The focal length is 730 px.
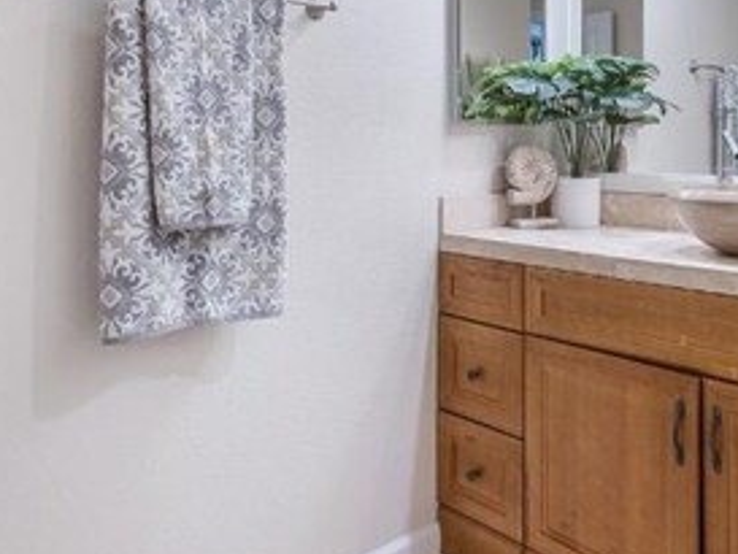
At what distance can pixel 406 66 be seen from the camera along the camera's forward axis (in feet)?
6.13

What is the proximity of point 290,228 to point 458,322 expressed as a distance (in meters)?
0.56

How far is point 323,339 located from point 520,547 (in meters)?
0.71

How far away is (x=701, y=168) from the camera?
2044 millimetres

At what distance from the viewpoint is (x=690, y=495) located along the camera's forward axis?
1531 millimetres

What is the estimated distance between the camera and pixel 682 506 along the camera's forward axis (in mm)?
1550

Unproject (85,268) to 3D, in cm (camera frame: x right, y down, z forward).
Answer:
(-53, -3, 146)

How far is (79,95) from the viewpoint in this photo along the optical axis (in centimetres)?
139

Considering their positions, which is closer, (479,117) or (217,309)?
(217,309)

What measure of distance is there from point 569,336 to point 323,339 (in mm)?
582

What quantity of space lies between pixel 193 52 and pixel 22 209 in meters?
0.42

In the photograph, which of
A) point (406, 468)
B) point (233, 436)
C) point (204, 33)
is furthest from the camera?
point (406, 468)

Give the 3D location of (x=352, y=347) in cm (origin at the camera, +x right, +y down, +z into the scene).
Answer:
(-3, 15, 189)

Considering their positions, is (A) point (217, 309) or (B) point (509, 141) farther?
(B) point (509, 141)

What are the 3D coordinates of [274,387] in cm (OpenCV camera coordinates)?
(-21, 23, 177)

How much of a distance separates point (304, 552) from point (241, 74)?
3.74ft

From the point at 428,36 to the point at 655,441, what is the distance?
44.4 inches

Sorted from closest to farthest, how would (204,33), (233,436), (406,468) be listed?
(204,33) < (233,436) < (406,468)

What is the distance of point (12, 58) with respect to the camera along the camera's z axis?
4.28ft

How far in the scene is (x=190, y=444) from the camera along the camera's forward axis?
1664 mm

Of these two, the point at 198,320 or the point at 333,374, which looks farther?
the point at 333,374

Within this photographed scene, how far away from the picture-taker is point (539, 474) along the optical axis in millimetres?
1853

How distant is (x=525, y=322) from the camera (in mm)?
1821
